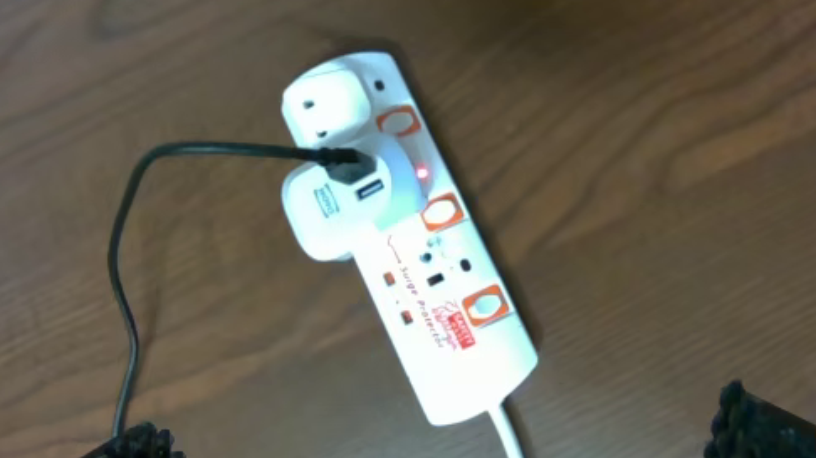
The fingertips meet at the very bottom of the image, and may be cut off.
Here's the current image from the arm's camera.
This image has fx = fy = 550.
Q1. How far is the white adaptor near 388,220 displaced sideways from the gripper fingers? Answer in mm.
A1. 16 mm left

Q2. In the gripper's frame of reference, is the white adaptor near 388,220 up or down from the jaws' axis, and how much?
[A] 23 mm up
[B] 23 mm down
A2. [B] 23 mm down

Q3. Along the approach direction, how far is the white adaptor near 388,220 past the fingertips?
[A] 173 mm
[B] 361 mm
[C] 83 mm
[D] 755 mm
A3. [A] 173 mm

